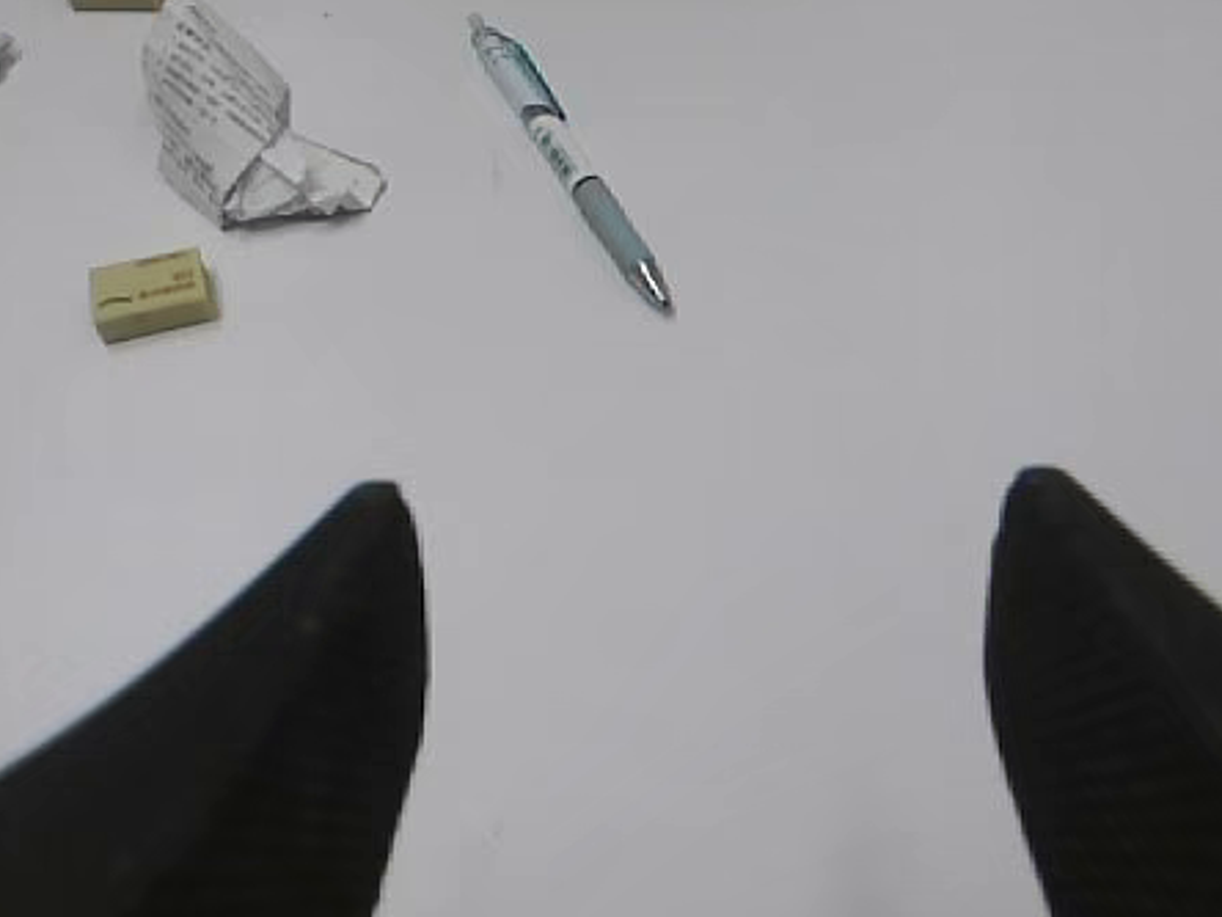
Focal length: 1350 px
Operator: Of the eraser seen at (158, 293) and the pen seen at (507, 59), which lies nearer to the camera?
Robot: eraser
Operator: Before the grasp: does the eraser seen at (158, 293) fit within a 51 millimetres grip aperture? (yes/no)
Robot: yes
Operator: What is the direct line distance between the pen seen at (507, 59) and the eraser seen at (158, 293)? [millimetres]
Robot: 146
